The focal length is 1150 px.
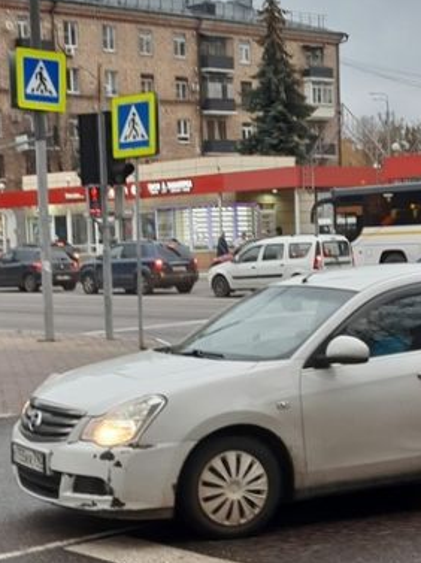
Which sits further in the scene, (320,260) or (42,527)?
(320,260)

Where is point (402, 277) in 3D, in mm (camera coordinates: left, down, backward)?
(-1208, -28, -7229)

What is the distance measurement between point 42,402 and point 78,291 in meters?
33.6

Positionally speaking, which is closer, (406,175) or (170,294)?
(170,294)

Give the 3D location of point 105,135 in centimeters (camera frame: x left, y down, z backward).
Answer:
(153, -213, -1692)

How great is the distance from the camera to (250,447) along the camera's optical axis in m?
6.44

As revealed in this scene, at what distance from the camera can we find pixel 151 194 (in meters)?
56.4

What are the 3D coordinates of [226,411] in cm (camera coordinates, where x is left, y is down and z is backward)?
(-9, 72, -635)

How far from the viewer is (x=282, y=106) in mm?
68311

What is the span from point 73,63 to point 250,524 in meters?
76.6

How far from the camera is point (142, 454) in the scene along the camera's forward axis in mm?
6191

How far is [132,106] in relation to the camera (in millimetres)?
16065

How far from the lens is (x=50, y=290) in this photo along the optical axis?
17939 mm

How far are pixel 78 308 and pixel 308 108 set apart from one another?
140ft

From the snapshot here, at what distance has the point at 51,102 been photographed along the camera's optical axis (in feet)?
53.6

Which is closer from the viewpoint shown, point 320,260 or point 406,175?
point 320,260

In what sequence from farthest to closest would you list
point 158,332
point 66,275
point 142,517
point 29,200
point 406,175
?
point 29,200 > point 406,175 > point 66,275 > point 158,332 > point 142,517

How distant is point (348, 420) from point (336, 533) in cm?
66

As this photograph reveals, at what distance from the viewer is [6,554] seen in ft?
20.6

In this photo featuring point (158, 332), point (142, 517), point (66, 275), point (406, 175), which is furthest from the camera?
point (406, 175)

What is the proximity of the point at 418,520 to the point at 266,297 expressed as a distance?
1.82m

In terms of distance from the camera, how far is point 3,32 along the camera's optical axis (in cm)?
7851

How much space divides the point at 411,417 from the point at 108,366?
190cm
